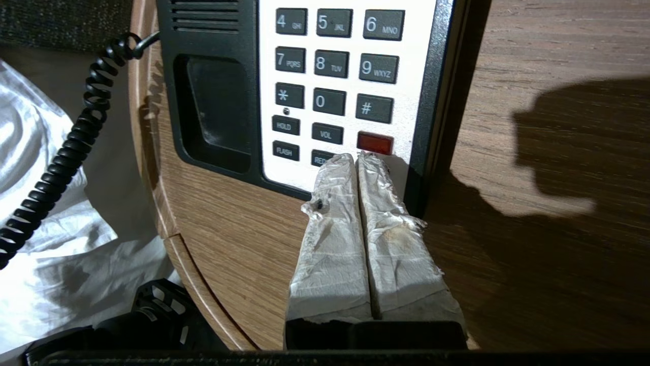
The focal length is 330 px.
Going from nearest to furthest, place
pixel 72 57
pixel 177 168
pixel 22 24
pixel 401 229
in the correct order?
pixel 401 229 < pixel 177 168 < pixel 22 24 < pixel 72 57

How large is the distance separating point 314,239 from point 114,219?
1.995 feet

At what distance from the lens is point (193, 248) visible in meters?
0.262

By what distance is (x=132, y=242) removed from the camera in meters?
0.624

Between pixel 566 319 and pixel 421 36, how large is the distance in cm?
13.8

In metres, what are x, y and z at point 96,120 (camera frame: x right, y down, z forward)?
(-0.154, -0.043, 0.216)

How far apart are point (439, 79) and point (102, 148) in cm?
58.0

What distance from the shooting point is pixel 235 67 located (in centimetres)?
16.2

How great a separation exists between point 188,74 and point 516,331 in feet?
0.710

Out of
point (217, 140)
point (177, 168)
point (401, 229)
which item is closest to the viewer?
point (401, 229)

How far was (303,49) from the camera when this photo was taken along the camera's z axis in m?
0.134

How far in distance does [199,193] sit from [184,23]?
4.81 inches

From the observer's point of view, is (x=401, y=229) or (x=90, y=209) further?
(x=90, y=209)

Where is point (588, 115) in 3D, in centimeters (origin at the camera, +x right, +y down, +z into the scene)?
(10.2, -2.7, 12.5)

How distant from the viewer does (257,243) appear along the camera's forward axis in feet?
0.741

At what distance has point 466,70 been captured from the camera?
0.142m

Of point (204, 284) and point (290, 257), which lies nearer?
point (290, 257)

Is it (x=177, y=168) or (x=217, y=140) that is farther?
(x=177, y=168)

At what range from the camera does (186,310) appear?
0.514 meters

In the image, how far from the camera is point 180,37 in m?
0.166

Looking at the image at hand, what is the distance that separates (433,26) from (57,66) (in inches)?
21.39

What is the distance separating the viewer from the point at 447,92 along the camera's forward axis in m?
0.120

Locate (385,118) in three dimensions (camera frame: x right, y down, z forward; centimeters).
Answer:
(2.3, -2.6, 12.7)
